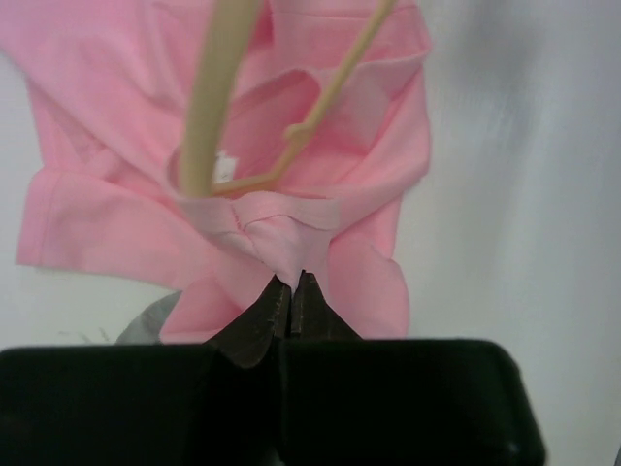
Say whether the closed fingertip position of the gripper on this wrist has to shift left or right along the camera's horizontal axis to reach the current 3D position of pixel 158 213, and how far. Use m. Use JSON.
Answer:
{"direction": "left", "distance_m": 0.115}

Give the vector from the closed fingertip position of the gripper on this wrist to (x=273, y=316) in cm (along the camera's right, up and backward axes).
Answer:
(-0.4, -0.3, 5.2)

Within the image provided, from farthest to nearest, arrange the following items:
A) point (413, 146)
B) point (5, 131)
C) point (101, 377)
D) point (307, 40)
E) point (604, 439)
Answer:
point (604, 439) > point (5, 131) > point (413, 146) > point (307, 40) > point (101, 377)

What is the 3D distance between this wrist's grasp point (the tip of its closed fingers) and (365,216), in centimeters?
15.4

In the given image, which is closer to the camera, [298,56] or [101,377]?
[101,377]

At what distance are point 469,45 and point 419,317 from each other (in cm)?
22.4

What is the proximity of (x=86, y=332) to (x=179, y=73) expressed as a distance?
23.7cm

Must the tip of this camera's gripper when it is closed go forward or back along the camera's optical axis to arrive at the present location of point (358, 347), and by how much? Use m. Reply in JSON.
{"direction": "back", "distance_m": 0.115}

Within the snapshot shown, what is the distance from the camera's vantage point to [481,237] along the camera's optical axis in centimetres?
31.6

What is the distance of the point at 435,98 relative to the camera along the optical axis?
0.301 metres

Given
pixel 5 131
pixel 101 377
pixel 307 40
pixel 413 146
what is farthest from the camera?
pixel 5 131

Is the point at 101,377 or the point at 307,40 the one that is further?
the point at 307,40

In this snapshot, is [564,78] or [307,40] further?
[564,78]

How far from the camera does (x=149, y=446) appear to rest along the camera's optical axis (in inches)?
1.16

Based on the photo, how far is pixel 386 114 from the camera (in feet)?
0.915

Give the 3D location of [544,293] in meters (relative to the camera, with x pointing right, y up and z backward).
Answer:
(0.197, -0.051, -0.322)

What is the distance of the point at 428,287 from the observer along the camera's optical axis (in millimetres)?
323

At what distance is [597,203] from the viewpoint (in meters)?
0.310

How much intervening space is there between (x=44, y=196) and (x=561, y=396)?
45.6 cm

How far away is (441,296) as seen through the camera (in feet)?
1.062

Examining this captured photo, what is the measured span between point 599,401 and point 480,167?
235 mm

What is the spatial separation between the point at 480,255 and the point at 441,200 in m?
0.058

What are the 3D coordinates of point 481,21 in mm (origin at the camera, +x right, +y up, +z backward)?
(130, 164, -293)

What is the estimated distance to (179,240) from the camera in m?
0.304

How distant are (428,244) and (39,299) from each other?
33.9 cm

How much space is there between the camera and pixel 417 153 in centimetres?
28.8

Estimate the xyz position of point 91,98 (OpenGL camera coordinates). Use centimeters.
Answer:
(-16.3, 9.9, -27.6)
